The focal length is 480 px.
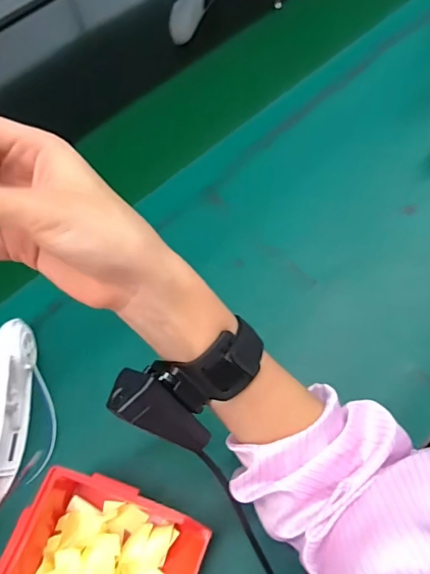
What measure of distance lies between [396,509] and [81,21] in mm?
1837

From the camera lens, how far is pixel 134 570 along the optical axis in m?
0.367

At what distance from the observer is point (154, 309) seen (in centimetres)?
26.7

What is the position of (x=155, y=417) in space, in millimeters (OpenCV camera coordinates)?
(-37, 80, 285)

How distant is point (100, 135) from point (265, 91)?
0.277 meters

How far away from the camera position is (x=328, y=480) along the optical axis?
309 millimetres

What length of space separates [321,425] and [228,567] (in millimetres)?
166

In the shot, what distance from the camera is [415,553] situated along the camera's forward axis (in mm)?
253

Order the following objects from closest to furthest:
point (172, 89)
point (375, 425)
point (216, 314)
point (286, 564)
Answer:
point (216, 314)
point (375, 425)
point (286, 564)
point (172, 89)

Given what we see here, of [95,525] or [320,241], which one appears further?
[320,241]

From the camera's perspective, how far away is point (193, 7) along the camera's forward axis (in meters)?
0.699

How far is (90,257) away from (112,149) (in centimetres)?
49.3

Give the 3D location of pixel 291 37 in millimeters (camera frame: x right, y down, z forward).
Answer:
(115, -373, 760)

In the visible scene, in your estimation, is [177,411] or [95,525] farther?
[95,525]

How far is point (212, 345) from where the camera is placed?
0.277 m

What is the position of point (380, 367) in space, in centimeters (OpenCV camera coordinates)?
(17.0, 8.3, 49.0)

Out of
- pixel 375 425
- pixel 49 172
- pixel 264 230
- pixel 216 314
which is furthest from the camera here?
pixel 264 230

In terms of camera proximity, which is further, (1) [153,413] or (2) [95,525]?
(2) [95,525]

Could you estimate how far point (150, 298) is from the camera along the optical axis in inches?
10.29

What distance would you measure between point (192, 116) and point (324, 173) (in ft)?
0.815

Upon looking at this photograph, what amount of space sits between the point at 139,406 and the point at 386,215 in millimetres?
410

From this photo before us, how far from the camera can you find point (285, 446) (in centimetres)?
29.7

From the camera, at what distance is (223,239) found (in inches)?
21.57
